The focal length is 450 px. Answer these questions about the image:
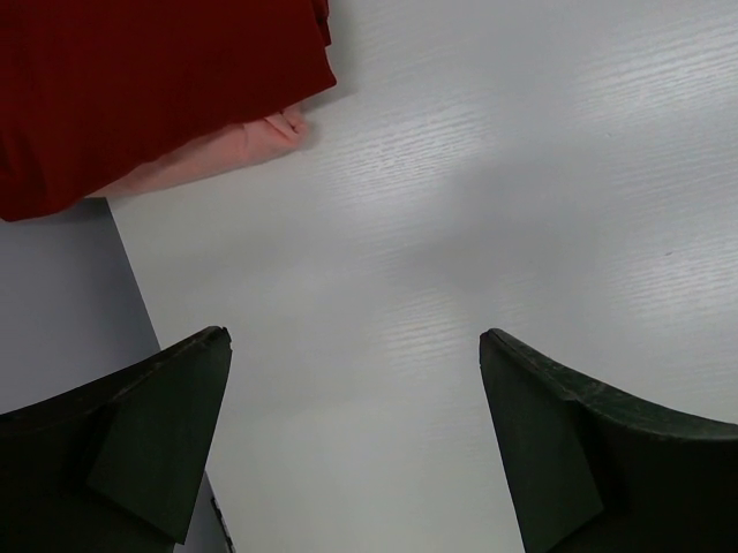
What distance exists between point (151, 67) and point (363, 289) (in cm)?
17.8

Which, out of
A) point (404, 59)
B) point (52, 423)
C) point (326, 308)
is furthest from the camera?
point (326, 308)

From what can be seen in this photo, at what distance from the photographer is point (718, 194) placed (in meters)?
0.253

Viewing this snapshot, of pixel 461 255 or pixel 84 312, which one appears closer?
pixel 461 255

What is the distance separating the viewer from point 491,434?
0.315 meters

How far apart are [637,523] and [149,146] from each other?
10.87 inches

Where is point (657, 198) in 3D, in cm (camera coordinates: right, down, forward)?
(16.6, -4.9, 26.0)

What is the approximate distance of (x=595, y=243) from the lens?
27.3cm

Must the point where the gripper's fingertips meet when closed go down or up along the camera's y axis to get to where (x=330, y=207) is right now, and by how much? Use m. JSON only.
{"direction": "up", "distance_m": 0.066}

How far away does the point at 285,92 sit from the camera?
0.251m

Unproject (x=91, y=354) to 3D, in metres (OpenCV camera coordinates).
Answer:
(-0.206, 0.052, 0.328)

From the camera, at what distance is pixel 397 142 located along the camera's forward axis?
0.925ft

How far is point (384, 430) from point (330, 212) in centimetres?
16.2

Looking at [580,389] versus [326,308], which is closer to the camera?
[580,389]

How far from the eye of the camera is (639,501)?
0.061 metres

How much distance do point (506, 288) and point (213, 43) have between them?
0.219 meters

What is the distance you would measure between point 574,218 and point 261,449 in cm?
28.5

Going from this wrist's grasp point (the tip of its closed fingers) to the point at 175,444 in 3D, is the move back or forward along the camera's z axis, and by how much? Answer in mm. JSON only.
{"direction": "back", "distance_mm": 43}

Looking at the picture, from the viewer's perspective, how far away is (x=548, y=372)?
9.8cm

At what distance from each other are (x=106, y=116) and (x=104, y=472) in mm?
230

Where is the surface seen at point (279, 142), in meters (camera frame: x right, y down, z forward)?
(-0.056, -0.085, 0.272)

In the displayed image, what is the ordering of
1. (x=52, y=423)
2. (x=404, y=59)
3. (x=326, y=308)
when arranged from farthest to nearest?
(x=326, y=308) > (x=404, y=59) > (x=52, y=423)

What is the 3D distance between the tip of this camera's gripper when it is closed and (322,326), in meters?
0.175

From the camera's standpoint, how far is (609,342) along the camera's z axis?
284 millimetres

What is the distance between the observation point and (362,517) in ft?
1.157

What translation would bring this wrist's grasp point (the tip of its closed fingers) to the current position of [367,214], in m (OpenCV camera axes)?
(0.003, -0.061, 0.147)

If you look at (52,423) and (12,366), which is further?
(12,366)
